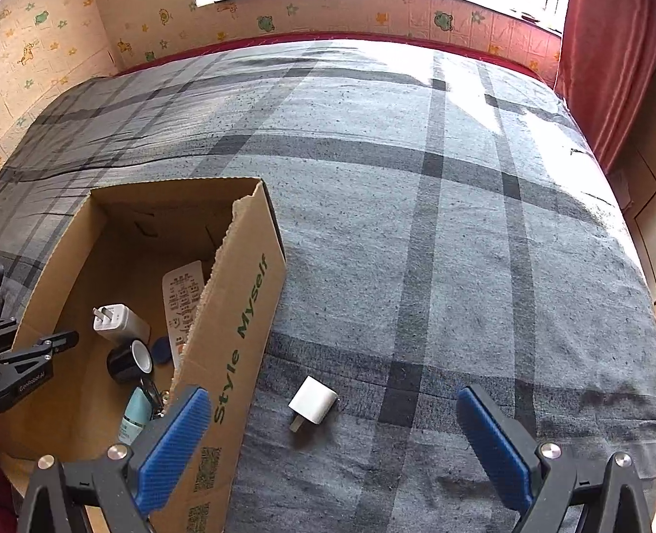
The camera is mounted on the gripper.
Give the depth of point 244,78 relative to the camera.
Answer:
59.6 centimeters.
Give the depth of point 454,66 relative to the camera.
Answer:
57.7 centimeters.
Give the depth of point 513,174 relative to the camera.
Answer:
36.6 centimeters.
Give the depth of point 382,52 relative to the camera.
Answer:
61.3 centimeters.
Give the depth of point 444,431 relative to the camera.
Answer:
20.0 centimeters.
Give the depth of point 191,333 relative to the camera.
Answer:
14.4 centimeters.
